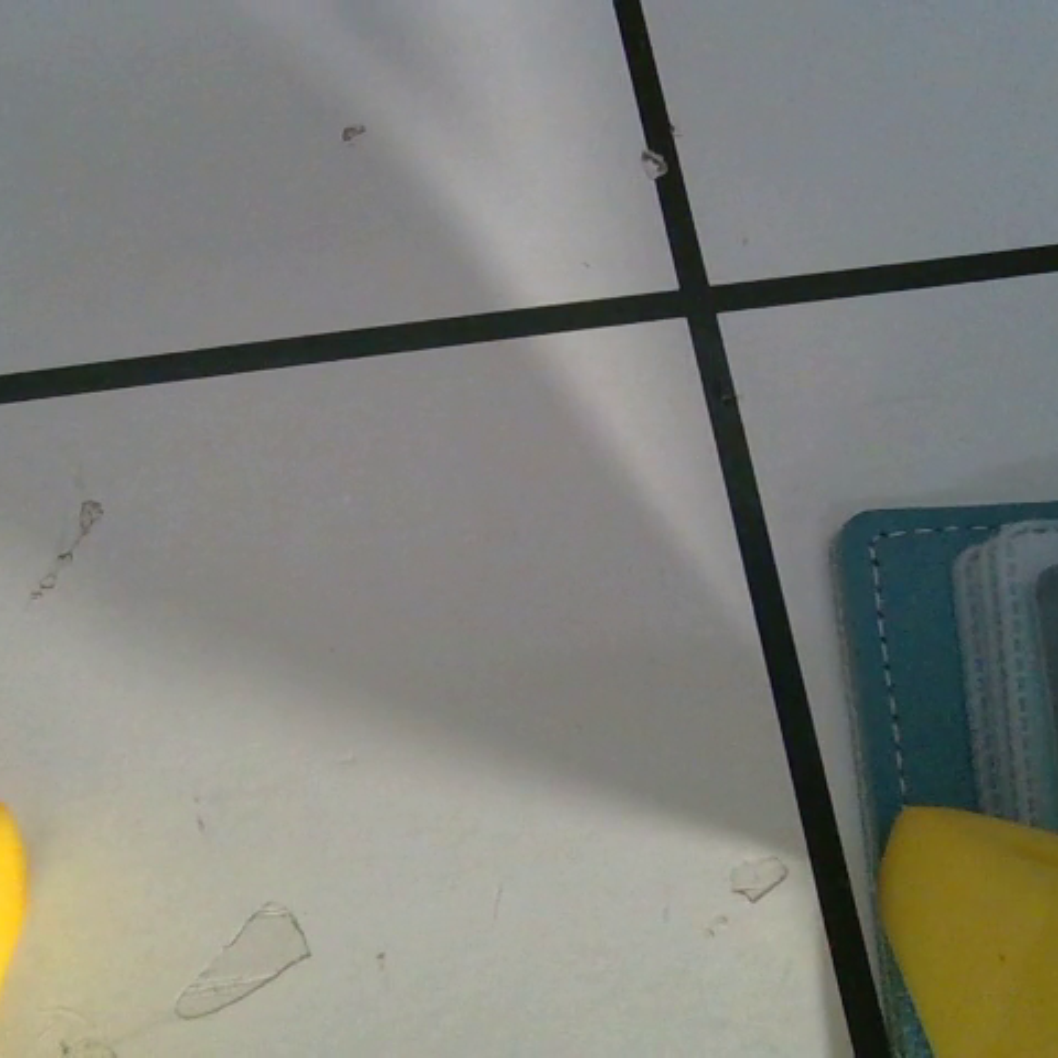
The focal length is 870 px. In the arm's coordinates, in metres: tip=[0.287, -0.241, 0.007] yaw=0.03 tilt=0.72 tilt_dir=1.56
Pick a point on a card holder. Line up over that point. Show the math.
Card holder: pixel (907, 664)
Spot straight below the gripper: (452, 848)
Offset right in the image ≈ 0.053 m
Offset up in the image ≈ 0.020 m
Image right, in the arm's axes = (cos(yaw), sin(yaw)) = (cos(0.03), sin(0.03)) = (1.000, 0.030)
Image up, in the arm's axes = (-sin(yaw), cos(yaw)) = (-0.030, 1.000)
Move = offset right · image right + offset up · image up = 0.053 · (1.000, 0.030) + 0.020 · (-0.030, 1.000) = (0.052, 0.022) m
New position = tip + move = (0.287, -0.241) + (0.052, 0.022) = (0.339, -0.219) m
Length of the move = √(0.052² + 0.022²) = 0.056 m
Lined up before moving (within 0.02 m)? 0.056 ≥ 0.02, so no
